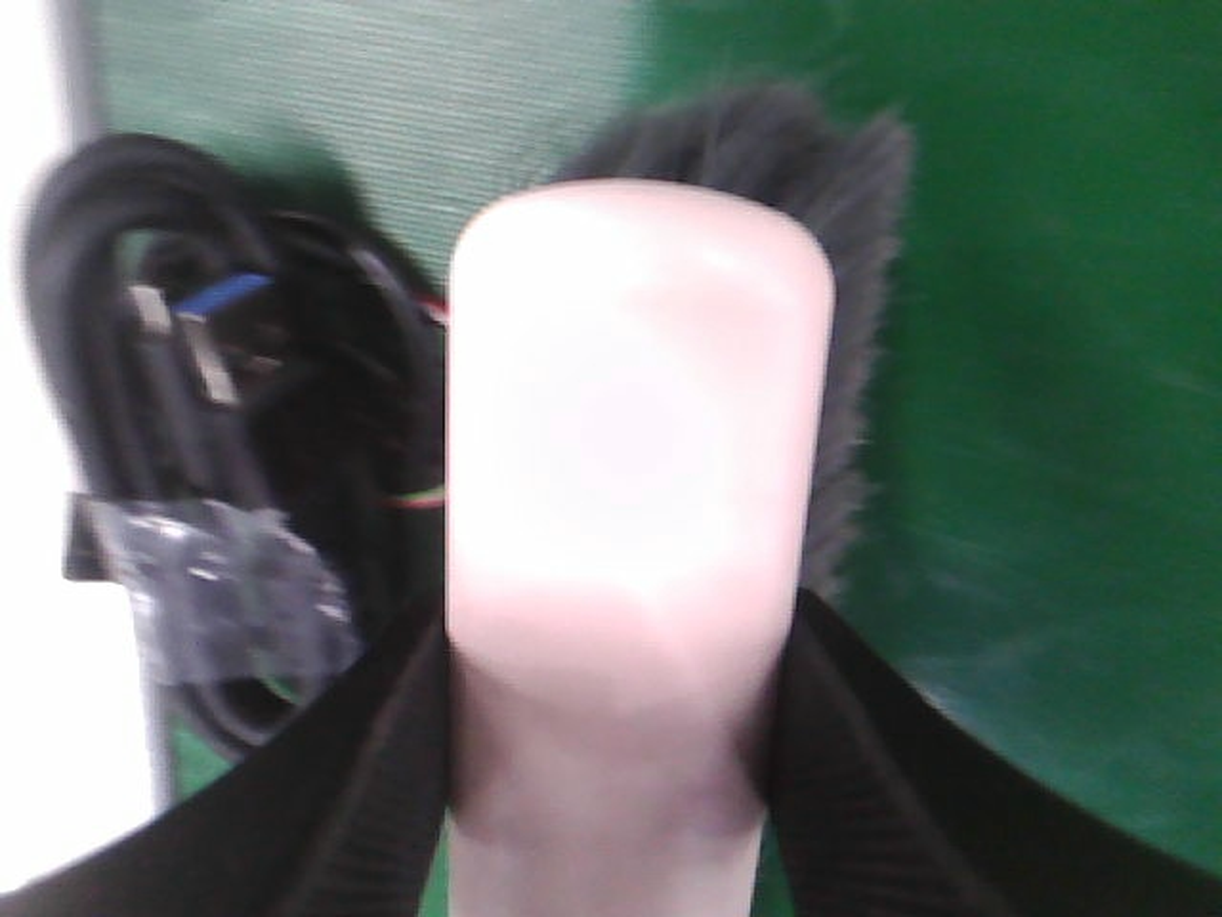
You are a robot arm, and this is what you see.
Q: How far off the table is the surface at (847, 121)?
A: 0.0 cm.
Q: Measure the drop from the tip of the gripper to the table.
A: 4.0 cm.
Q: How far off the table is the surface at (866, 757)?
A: 7.1 cm.
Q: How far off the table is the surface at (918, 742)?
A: 7.0 cm.
